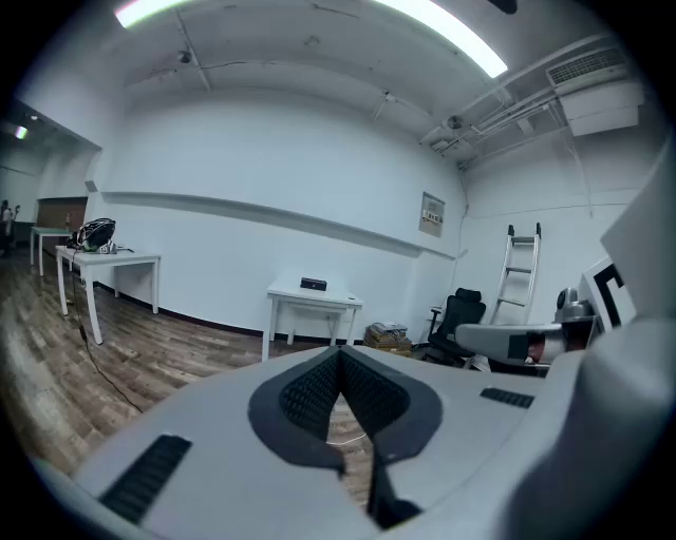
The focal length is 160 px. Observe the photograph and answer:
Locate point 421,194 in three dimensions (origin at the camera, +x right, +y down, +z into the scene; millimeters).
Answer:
(1181, -1068, 1983)

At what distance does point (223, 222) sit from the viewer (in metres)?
1.61

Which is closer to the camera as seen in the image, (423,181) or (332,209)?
(332,209)

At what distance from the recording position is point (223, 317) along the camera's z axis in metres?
1.69

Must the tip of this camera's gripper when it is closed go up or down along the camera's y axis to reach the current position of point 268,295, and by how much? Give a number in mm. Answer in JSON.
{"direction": "down", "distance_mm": 156}

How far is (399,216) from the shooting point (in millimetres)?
1929

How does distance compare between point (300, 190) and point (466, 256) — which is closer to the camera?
point (300, 190)

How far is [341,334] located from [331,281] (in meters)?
0.74

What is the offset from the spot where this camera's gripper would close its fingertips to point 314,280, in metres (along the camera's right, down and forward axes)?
(-0.257, 0.053, 1.515)

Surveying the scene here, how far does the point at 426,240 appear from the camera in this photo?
6.755 ft

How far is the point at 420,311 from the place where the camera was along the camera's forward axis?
2245 mm

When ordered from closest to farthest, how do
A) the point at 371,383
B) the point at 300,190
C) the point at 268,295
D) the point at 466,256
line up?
the point at 371,383, the point at 268,295, the point at 300,190, the point at 466,256

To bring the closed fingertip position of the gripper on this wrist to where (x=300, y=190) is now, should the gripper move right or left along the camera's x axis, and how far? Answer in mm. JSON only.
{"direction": "left", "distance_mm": 426}

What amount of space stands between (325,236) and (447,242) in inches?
72.90

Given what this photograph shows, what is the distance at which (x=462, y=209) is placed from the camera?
2202mm

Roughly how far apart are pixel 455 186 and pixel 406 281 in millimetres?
1859

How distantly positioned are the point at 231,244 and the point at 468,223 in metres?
3.43

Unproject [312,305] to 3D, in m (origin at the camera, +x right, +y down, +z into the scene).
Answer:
(-0.226, 0.307, 1.337)

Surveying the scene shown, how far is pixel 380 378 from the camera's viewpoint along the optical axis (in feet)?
0.21

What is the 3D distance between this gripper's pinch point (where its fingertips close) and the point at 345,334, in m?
2.09

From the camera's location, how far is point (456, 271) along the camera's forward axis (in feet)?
7.35

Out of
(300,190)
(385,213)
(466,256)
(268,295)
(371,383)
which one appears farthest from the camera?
(466,256)

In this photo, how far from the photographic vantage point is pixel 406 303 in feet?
7.30

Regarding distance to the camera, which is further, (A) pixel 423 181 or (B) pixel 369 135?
(A) pixel 423 181

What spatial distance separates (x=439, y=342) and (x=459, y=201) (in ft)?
7.41

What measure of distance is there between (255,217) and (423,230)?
7.152 ft

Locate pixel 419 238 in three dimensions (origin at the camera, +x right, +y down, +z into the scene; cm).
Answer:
(111.8, -42.6, 203.0)
